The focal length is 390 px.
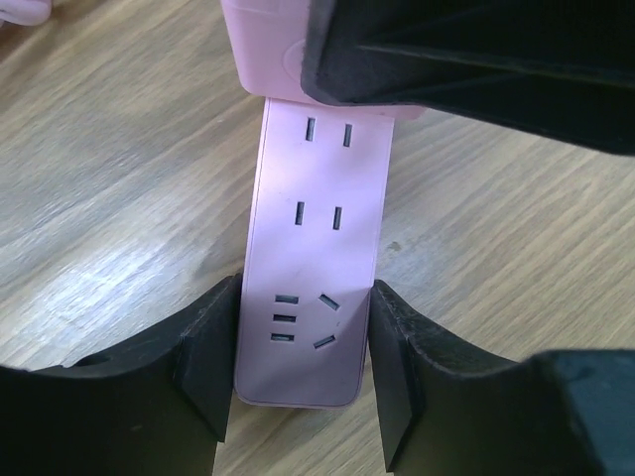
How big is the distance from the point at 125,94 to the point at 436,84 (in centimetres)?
11.6

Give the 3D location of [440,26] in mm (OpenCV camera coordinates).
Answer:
(21, -38, 67)

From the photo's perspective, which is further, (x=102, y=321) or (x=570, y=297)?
(x=570, y=297)

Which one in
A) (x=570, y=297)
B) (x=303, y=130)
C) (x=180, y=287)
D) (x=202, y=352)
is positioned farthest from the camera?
(x=570, y=297)

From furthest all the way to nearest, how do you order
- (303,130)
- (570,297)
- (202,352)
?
(570,297) > (303,130) > (202,352)

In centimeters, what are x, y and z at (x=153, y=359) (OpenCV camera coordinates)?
(-3.2, 2.2, 7.5)

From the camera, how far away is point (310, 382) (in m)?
0.131

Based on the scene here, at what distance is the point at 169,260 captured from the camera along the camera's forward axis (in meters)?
0.147

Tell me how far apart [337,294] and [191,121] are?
0.279ft

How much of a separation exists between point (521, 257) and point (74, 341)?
0.607ft

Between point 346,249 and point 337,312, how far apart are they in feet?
0.071

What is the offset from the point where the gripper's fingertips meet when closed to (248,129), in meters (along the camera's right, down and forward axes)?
(-0.022, -0.060, 0.001)

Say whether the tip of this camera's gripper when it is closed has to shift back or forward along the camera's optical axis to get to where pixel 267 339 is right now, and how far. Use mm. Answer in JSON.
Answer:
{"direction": "back", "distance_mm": 20}

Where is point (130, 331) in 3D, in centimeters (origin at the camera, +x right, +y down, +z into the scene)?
(-7.1, 3.3, 14.5)

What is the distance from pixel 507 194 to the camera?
0.557ft

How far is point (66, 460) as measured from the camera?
54 mm

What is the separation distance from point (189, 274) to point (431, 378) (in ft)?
0.357

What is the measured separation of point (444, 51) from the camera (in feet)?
0.231

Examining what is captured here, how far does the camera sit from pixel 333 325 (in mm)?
131

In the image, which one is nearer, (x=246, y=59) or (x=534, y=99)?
(x=534, y=99)

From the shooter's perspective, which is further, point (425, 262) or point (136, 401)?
point (425, 262)

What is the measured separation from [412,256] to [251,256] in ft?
0.231

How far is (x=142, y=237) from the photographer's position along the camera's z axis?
0.145m

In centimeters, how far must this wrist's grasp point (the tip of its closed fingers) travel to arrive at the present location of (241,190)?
4.4

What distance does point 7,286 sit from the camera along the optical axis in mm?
137

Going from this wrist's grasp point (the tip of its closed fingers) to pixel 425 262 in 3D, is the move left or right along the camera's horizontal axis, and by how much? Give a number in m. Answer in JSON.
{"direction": "right", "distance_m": 0.050}

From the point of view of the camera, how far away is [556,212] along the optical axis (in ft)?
0.572
